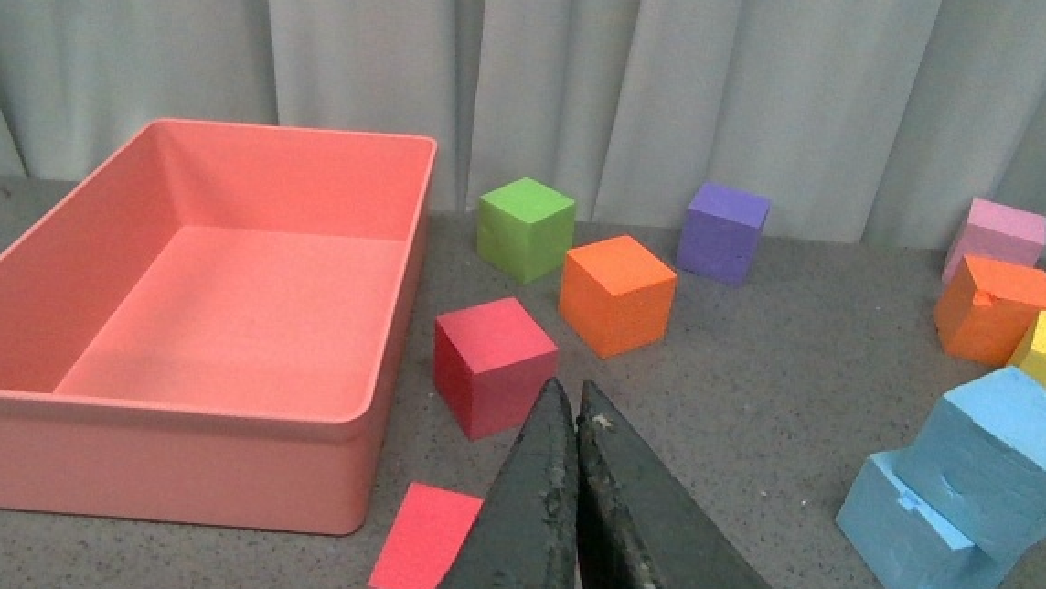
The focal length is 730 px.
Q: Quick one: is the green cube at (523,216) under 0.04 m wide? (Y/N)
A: N
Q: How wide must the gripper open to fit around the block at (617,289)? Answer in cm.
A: That'd be about 9.4 cm.
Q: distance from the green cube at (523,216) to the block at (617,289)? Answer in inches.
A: About 4.8 in, straight-line.
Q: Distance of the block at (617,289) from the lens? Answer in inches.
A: 20.6 in from the camera.
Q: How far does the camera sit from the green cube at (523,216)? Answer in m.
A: Looks like 0.610 m.
